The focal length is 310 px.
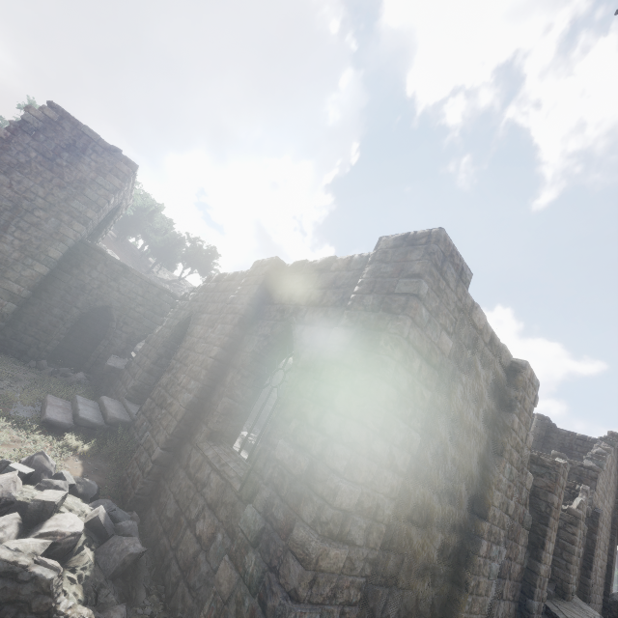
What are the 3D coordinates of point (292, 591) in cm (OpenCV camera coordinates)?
(-19, 311, 340)

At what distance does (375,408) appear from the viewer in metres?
4.07

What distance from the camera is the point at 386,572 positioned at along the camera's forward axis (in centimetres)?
474

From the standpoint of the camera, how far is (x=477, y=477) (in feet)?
21.7

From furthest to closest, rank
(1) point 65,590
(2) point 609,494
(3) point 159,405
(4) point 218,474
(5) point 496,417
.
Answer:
(2) point 609,494
(3) point 159,405
(5) point 496,417
(4) point 218,474
(1) point 65,590

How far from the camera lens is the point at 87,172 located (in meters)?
15.0

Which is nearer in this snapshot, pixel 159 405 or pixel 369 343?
pixel 369 343

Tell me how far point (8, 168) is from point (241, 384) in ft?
50.3

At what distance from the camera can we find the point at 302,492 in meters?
3.99

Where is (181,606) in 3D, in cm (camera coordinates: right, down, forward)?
(-196, 456, 473)

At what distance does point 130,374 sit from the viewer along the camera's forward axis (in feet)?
43.1

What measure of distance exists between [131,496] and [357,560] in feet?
17.9

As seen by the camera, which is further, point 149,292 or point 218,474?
point 149,292

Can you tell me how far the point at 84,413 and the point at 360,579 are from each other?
9399 millimetres

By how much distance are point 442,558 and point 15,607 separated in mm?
6429

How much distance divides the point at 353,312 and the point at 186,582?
510cm

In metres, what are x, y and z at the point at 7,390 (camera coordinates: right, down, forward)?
(-9.74, 2.63, 9.97)

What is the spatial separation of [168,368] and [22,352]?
9261 millimetres

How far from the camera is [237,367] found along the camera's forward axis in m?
7.62

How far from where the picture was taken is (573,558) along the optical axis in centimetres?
1188

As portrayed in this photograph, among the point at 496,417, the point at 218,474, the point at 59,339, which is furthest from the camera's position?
the point at 59,339

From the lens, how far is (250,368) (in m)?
7.35
